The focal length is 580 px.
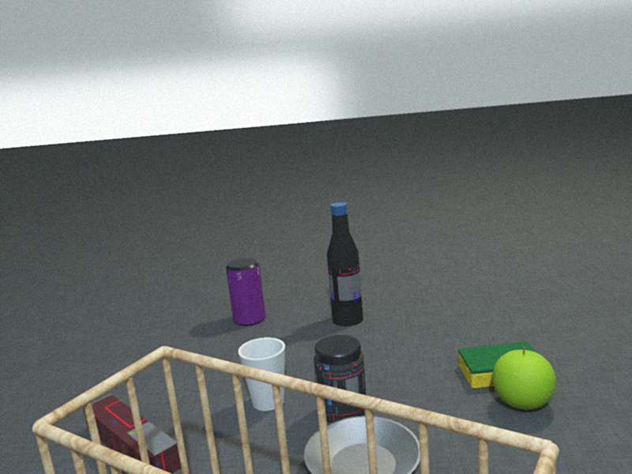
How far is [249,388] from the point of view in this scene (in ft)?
2.81

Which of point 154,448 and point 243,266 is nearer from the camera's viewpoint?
point 154,448

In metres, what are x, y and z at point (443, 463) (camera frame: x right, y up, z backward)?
(0.156, -0.277, -0.712)

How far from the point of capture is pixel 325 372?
786mm

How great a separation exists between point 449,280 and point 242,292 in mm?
464

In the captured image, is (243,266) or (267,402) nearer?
(267,402)

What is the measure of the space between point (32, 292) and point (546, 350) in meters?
1.19

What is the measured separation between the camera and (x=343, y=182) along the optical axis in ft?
8.00

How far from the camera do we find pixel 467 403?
2.721ft

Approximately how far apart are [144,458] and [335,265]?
0.54 metres

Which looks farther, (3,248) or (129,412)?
(3,248)

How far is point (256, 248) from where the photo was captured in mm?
1640

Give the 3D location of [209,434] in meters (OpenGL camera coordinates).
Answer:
(-0.115, -0.214, -0.632)

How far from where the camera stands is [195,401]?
0.90m

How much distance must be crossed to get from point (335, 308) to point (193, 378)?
294 mm

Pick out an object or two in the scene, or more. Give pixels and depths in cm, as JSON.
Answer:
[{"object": "can", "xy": [246, 291], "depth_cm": 112.2}, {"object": "jar", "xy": [340, 372], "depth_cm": 78.0}, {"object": "bottle", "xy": [344, 271], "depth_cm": 107.3}, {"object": "box", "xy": [125, 436], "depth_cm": 75.9}]

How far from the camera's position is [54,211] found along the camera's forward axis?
238.4 cm

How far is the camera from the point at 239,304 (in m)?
1.13
